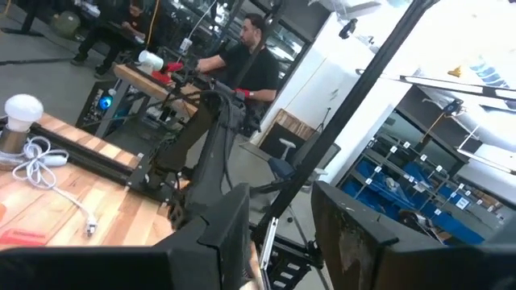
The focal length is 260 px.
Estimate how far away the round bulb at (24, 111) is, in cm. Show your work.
True size ≈ 7.8 cm
Edges: (24, 94), (24, 131)
Size in the image = 131 - 94 = 37 px
Distance from the camera = focal length * true size / size in the image = 260 * 7.8 / 37 = 54.8 cm
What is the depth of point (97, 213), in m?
0.570
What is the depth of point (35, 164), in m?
0.559
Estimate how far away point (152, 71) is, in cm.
202.6
